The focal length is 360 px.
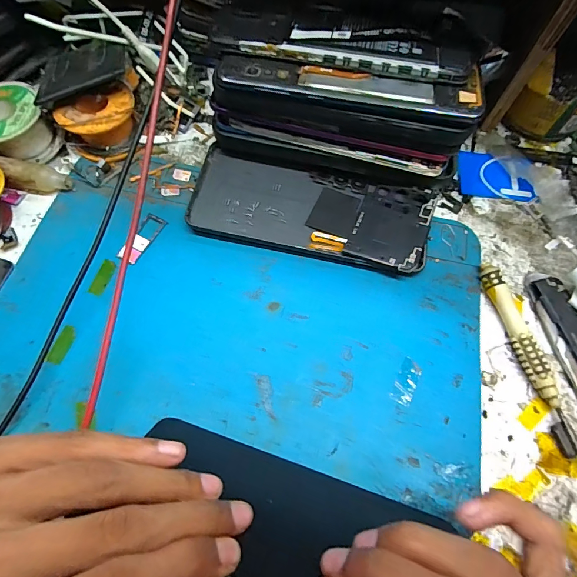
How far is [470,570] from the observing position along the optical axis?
0.114m

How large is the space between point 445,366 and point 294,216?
137 mm

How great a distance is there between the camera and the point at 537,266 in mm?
251

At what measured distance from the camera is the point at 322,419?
0.671ft

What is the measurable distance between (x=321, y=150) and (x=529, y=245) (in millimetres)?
164

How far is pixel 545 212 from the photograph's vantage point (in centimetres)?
26.6

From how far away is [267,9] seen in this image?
0.236 metres

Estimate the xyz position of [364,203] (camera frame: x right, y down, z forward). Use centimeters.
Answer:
(5.4, -6.0, 25.7)

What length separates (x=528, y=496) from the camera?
0.636ft

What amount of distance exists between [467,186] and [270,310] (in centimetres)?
17.8

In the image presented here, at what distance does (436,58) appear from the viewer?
0.687 feet

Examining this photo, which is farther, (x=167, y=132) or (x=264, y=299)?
(x=167, y=132)

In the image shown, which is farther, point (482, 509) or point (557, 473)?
point (557, 473)

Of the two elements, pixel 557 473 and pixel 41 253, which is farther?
pixel 41 253

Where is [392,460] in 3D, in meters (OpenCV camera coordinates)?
(0.057, 0.094, 0.197)

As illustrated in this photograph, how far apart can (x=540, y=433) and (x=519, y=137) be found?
0.749 feet

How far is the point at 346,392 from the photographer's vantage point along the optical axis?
21.1 cm

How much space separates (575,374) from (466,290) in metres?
0.079

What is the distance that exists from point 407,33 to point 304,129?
3.20 inches

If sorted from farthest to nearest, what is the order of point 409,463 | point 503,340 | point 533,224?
point 533,224 → point 503,340 → point 409,463

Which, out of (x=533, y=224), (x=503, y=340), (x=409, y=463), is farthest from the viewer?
(x=533, y=224)

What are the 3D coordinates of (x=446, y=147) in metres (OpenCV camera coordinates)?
(0.098, -0.088, 0.224)

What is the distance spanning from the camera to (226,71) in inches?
8.31
